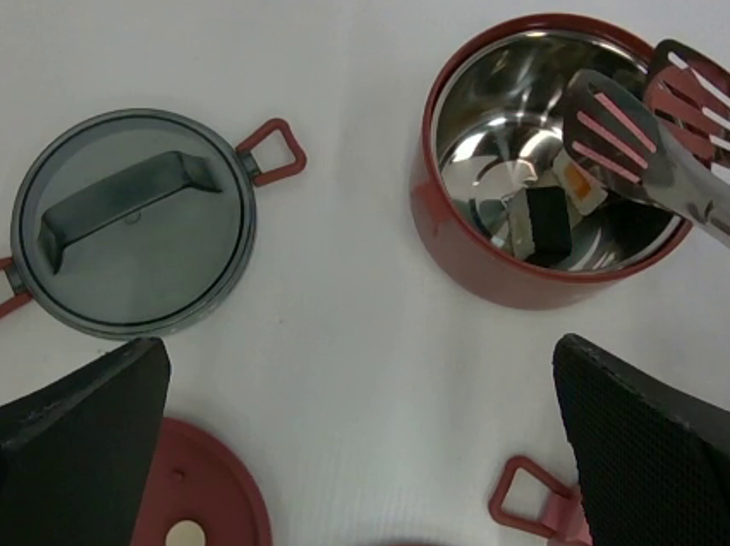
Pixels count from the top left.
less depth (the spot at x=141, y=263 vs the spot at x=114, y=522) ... spot at x=114, y=522
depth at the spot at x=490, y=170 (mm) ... 419
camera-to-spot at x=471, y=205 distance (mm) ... 414
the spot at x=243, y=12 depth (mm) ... 449
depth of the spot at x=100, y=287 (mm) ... 384
